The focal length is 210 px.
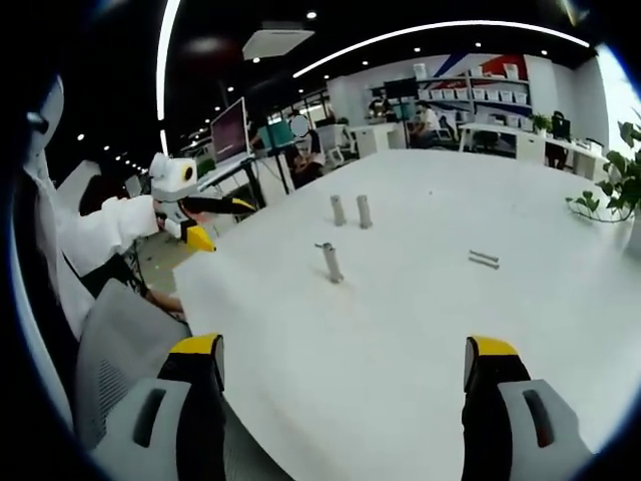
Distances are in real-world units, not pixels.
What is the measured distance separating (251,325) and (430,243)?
12.23 inches

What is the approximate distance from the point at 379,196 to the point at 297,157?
229.9 cm

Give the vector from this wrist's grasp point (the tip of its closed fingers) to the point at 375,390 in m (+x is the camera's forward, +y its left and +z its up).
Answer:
(0.041, -0.035, -0.077)

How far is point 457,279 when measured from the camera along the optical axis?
0.833 feet

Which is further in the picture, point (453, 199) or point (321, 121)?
point (321, 121)

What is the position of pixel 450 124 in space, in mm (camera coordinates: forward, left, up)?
(3349, -2372, 2464)

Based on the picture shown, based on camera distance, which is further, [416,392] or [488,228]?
[488,228]

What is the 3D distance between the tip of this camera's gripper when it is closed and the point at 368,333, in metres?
0.114

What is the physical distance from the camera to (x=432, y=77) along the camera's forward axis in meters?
3.477

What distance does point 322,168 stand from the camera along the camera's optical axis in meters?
2.637

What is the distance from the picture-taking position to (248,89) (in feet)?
5.072

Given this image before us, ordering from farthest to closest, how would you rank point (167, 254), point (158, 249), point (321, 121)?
point (321, 121) → point (158, 249) → point (167, 254)

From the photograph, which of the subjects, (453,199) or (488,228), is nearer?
(488,228)

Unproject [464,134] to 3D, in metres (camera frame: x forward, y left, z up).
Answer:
(2.256, -1.814, 1.542)

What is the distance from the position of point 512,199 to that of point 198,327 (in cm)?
72.1

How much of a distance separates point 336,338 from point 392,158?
2.864 ft

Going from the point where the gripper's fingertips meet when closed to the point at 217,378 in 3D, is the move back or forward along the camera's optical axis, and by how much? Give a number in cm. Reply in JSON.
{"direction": "back", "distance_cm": 5.5}

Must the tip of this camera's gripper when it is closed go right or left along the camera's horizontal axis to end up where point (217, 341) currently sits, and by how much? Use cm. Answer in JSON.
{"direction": "left", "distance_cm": 6.3}

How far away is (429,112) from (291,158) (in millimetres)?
2997

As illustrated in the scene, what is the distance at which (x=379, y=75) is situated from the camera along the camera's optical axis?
4217 millimetres

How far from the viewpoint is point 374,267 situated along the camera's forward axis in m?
0.320

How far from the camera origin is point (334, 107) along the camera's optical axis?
5120mm

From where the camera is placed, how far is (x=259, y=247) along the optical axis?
0.465 m

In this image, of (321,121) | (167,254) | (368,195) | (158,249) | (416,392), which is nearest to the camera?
(416,392)

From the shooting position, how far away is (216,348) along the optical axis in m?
0.083

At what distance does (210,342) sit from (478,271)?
1.039ft

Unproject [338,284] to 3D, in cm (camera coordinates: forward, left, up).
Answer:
(30.7, -0.6, -5.6)
